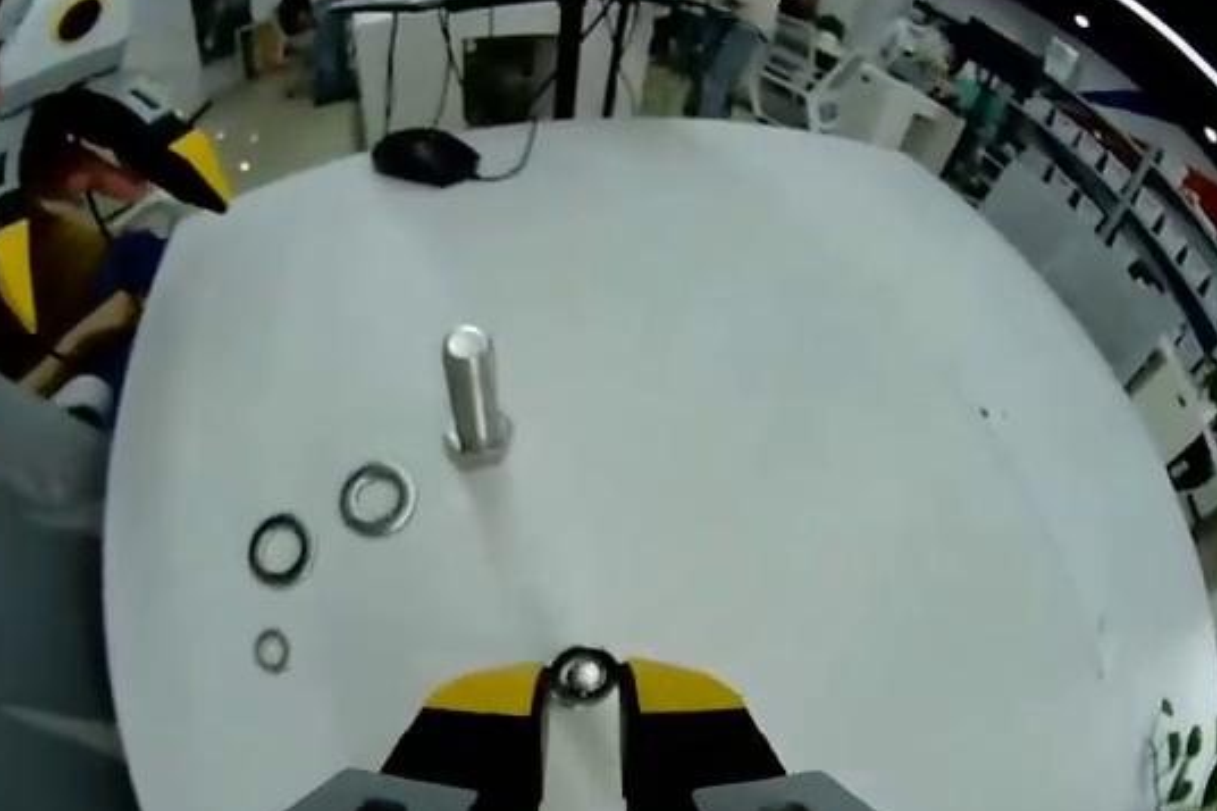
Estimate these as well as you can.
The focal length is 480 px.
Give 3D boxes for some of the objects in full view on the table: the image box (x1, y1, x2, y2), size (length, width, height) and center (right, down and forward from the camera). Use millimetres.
1. silver metal bolt: [443, 325, 513, 470], [29, 21, 68], [-56, 0, 194] mm

